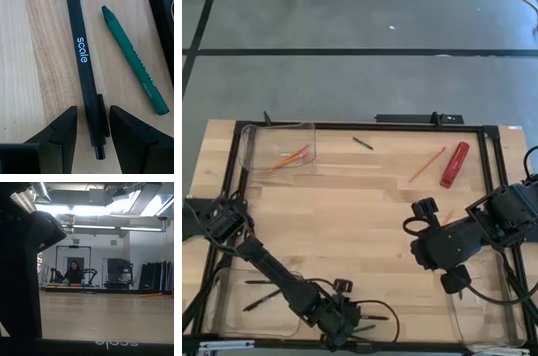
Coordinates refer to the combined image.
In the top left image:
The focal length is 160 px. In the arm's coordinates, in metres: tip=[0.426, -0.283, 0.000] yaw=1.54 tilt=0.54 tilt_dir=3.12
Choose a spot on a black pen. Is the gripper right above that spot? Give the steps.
Black pen: pixel (84, 72)
Where the gripper would land: (93, 116)
Offset right in the picture: about -0.006 m
Offset up in the picture: about 0.030 m
Picture right, in the arm's axes = (cos(yaw), sin(yaw)) = (cos(1.54), sin(1.54)) = (0.031, 1.000)
Picture up, in the arm's axes = (-sin(yaw), cos(yaw)) = (-1.000, 0.031)
Move = offset right * picture right + offset up * picture up = -0.006 * (0.031, 1.000) + 0.030 * (-1.000, 0.031) = (-0.030, -0.005) m
New position = tip + move = (0.426, -0.283) + (-0.030, -0.005) = (0.396, -0.288) m
Distance to move = sqrt((-0.030)^2 + (-0.005)^2) = 0.030 m
Lined up (within 0.02 m)? 0.030 >= 0.02, so no
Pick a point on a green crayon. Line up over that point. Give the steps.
Green crayon: pixel (135, 63)
Where the gripper would land: (93, 116)
Offset right in the picture: about 0.031 m
Offset up in the picture: about 0.037 m
Picture right, in the arm's axes = (cos(yaw), sin(yaw)) = (cos(1.54), sin(1.54)) = (0.031, 1.000)
Picture up, in the arm's axes = (-sin(yaw), cos(yaw)) = (-1.000, 0.031)
Move = offset right * picture right + offset up * picture up = 0.031 * (0.031, 1.000) + 0.037 * (-1.000, 0.031) = (-0.036, 0.032) m
New position = tip + move = (0.426, -0.283) + (-0.036, 0.032) = (0.390, -0.251) m
Distance to move = sqrt((-0.036)^2 + 0.032^2) = 0.048 m
Lined up to begin with (within 0.02 m)? 0.048 >= 0.02, so no
